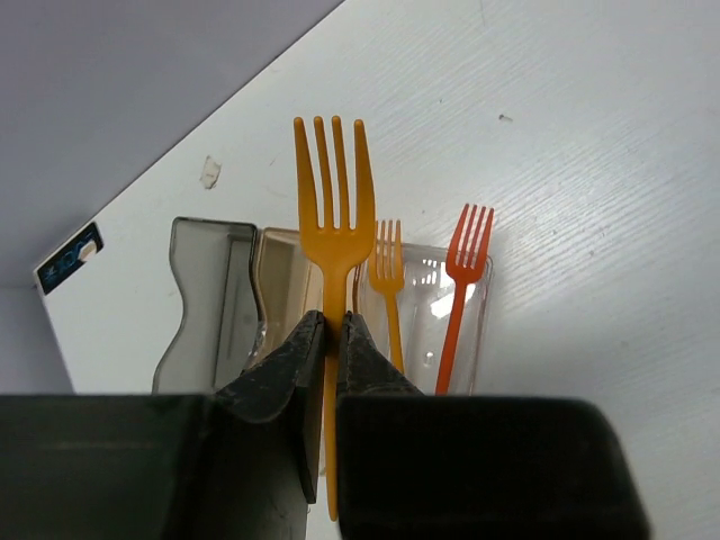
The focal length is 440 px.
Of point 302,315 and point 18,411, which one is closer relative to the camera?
point 18,411

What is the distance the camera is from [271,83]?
0.398m

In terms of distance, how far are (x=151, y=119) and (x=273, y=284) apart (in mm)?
197

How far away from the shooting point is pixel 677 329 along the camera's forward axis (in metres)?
0.275

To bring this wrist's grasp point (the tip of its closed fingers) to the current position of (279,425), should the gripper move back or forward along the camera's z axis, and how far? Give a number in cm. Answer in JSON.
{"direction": "back", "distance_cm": 9.2}

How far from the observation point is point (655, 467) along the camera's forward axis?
276 millimetres

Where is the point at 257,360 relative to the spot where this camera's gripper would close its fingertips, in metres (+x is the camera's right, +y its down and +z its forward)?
(-0.066, 0.048, 0.185)

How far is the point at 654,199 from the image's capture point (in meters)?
0.283

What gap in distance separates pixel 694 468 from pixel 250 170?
1.296 ft

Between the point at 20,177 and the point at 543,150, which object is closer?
the point at 543,150

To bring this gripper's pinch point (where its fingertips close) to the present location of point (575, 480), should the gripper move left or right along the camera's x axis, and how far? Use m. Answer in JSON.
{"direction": "right", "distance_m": 0.021}

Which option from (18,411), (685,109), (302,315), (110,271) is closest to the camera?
(18,411)

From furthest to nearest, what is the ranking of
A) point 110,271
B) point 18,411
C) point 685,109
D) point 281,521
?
point 110,271 > point 685,109 > point 281,521 > point 18,411

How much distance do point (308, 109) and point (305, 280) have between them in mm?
149

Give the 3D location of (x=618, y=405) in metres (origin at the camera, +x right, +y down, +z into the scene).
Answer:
(0.174, 0.086, 0.286)

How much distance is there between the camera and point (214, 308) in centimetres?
40.0

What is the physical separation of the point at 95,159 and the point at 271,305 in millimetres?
229

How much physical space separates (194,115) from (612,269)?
37.5 cm

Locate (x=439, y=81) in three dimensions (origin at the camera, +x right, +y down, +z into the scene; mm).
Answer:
(68, -149, 340)

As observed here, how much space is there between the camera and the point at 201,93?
1.304 feet

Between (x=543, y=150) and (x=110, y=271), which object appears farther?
(x=110, y=271)

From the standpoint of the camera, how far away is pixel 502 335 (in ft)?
1.033

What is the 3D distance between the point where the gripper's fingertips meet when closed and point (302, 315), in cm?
22.8

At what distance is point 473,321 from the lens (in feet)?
1.058

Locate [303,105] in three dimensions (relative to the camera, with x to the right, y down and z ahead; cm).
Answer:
(-4.2, -14.8, 38.5)

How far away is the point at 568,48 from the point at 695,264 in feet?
0.552

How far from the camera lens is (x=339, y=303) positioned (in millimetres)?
140
